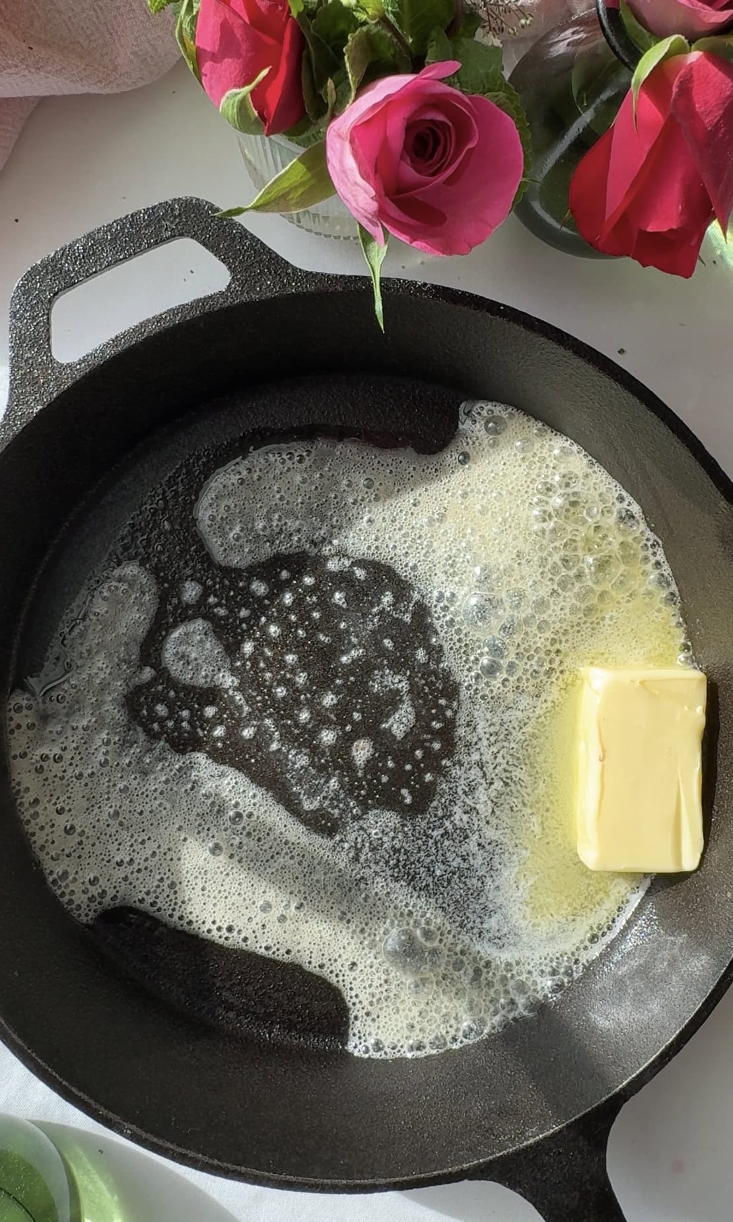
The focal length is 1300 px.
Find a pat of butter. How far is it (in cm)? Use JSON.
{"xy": [640, 770], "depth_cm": 45.7}
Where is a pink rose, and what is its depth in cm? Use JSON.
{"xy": [424, 162], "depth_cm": 35.7}
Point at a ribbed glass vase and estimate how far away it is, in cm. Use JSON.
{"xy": [275, 162], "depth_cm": 44.2}
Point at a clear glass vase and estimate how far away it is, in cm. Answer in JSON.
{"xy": [567, 120], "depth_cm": 42.8}
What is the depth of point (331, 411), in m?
0.501
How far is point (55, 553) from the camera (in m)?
0.504
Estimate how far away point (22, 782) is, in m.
0.493
